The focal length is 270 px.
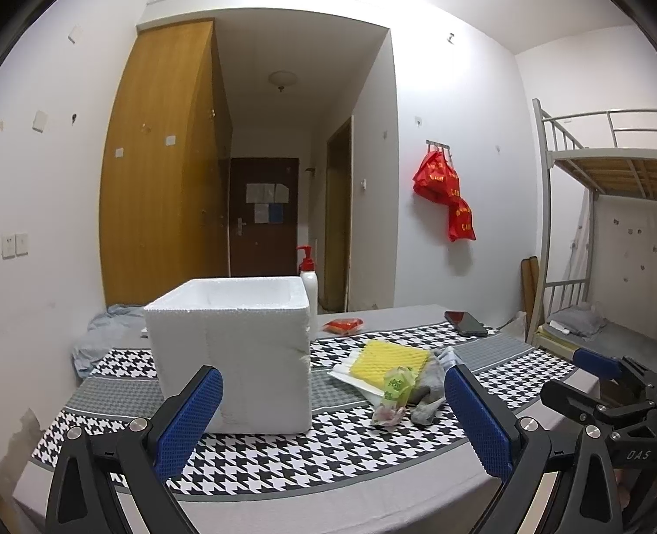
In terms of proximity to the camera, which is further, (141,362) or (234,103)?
(234,103)

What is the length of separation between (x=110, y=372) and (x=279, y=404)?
0.367 meters

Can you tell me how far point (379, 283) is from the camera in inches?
72.66

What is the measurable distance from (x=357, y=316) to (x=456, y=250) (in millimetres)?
1317

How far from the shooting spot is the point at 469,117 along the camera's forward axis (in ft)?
5.330

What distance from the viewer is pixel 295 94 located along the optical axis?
269.0 centimetres

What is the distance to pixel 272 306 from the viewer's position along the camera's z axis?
9.94 inches

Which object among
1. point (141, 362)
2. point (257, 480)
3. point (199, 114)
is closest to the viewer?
point (257, 480)

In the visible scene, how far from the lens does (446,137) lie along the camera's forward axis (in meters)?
1.590

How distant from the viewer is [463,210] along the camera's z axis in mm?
1582

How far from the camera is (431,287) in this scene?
67.15 inches

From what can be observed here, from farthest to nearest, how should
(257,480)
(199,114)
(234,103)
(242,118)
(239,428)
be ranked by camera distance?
(242,118) → (234,103) → (199,114) → (239,428) → (257,480)

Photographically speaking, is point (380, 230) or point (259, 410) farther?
point (380, 230)

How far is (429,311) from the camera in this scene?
757 millimetres

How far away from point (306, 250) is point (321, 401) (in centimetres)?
30.7

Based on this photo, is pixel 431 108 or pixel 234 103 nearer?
pixel 431 108

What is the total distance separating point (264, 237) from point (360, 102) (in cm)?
252.1

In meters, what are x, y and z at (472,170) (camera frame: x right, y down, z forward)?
(1.043, -0.731, 1.680)

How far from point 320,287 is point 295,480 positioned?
3.173m

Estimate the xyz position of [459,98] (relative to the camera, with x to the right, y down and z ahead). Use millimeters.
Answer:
(989, -1320, 1581)

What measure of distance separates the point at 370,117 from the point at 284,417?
2.144 metres

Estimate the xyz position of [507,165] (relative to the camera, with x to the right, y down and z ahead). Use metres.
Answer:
(1.496, -0.890, 1.786)

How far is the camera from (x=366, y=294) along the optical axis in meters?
2.073
